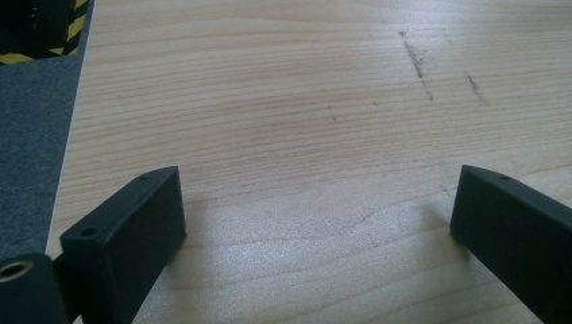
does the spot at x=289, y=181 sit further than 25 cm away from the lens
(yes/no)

no

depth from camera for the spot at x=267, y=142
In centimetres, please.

11.4

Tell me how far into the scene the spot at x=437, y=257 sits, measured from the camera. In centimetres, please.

9.4

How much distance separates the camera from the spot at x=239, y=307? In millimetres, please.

88

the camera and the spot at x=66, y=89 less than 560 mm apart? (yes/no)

no

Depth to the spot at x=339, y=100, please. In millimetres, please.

123

